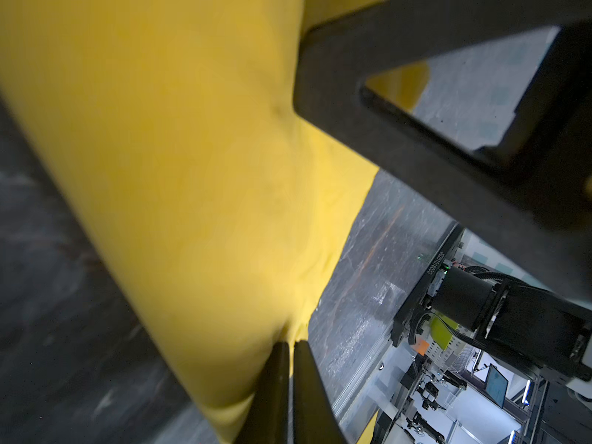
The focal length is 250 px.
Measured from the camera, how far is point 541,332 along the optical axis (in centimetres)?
26.7

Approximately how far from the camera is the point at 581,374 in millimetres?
251

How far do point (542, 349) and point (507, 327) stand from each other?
0.100ft

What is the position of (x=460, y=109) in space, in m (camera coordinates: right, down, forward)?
(0.113, -0.073, 0.173)

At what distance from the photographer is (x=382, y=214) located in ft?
0.462

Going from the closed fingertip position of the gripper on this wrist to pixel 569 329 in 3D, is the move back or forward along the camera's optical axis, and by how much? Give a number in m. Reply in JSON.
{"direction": "forward", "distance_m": 0.159}

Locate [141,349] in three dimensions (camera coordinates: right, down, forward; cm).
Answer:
(-3.8, 2.9, 6.1)

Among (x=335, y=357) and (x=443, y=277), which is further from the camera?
(x=443, y=277)

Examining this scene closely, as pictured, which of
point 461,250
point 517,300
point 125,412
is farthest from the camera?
point 461,250

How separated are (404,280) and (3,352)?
10.37 inches

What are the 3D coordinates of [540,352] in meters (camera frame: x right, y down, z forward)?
(0.251, 0.125, 0.266)

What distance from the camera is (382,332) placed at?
26.7 centimetres

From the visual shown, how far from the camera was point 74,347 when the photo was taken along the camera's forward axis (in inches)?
1.93

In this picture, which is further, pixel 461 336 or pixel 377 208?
pixel 461 336

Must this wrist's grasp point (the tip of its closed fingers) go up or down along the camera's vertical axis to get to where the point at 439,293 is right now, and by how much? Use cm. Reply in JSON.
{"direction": "down", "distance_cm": 3.9}

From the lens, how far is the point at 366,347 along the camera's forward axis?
0.238 meters

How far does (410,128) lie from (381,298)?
0.185 m

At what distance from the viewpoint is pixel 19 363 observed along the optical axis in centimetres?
4.3

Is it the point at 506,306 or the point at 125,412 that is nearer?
the point at 125,412

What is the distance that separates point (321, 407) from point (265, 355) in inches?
0.96

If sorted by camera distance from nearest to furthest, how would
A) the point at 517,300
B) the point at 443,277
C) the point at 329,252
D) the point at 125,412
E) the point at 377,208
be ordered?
the point at 125,412 < the point at 329,252 < the point at 377,208 < the point at 517,300 < the point at 443,277

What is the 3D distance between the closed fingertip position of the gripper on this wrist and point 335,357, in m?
0.099

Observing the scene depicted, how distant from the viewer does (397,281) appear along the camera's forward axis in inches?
9.16

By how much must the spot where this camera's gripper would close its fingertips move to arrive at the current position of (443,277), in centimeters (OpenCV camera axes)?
(19.3, 1.8, 23.3)

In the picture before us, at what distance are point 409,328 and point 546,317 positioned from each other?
132 mm

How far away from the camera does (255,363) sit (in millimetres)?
80

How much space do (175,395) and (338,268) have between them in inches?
3.21
